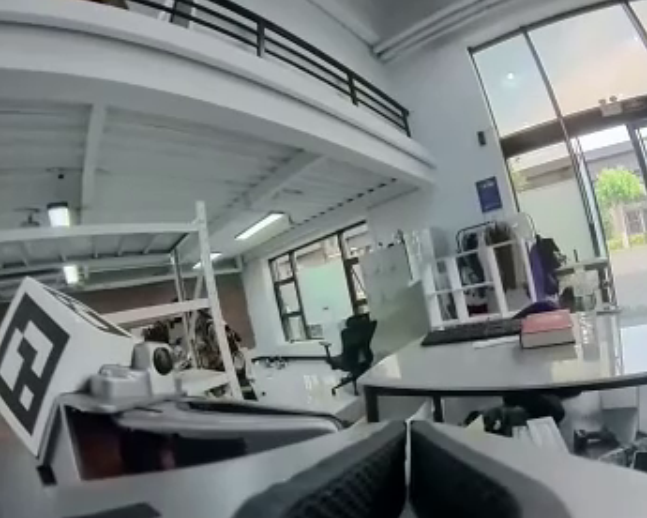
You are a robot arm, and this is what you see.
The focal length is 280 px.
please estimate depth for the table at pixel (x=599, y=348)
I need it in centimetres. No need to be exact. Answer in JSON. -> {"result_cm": 51}
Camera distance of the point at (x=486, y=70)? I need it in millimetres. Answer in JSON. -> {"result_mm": 3614}
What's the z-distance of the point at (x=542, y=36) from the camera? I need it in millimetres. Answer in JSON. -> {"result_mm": 2880}
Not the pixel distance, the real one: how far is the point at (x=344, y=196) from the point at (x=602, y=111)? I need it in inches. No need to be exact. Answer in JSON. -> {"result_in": 167}
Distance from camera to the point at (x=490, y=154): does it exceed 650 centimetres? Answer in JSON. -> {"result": false}
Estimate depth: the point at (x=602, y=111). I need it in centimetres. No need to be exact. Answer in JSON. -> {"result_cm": 239}
